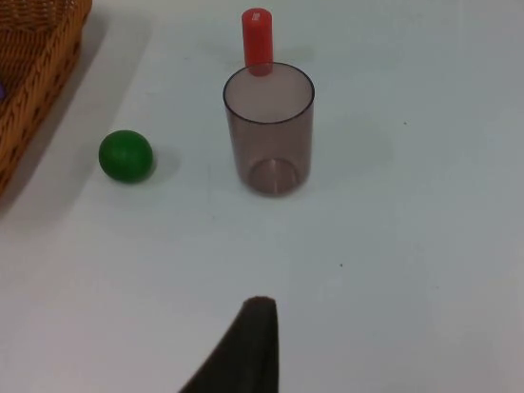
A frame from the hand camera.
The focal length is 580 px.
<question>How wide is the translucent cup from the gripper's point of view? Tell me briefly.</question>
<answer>Close to 6.3 centimeters.</answer>
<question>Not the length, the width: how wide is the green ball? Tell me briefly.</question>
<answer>Roughly 4.4 centimeters.</answer>
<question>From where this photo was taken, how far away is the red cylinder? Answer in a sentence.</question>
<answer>The camera is 56.2 centimeters from the red cylinder.</answer>
